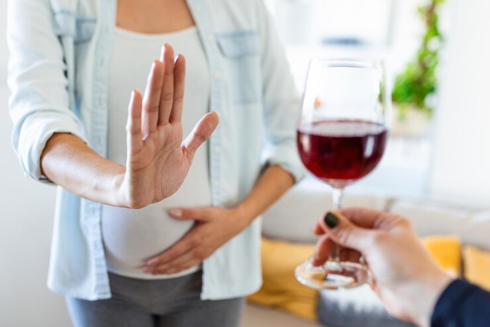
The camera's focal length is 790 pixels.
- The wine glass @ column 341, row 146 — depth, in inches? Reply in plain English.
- From where the picture was taken, the wine glass @ column 341, row 146 is about 28.3 in away.
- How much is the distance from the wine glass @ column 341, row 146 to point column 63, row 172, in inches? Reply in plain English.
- The straight-line distance between the wine glass @ column 341, row 146 and point column 63, row 172 is 9.8 in.
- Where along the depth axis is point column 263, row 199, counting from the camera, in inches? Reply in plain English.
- From the viewpoint of this photo, point column 263, row 199 is 34.8 in away.
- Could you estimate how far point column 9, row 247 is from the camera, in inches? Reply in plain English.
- The estimated depth of point column 9, row 247 from the camera is 35.1 in.
